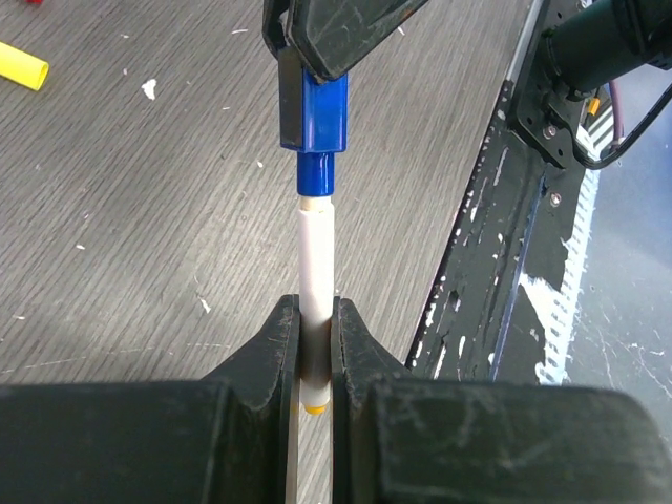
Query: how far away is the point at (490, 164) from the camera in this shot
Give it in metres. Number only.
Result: 0.34
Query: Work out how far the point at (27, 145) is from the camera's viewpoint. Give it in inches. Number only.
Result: 7
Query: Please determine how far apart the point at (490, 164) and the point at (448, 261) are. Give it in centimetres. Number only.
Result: 9
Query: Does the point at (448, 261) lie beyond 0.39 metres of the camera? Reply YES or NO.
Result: NO.
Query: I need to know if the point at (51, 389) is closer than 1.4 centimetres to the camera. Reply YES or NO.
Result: NO.
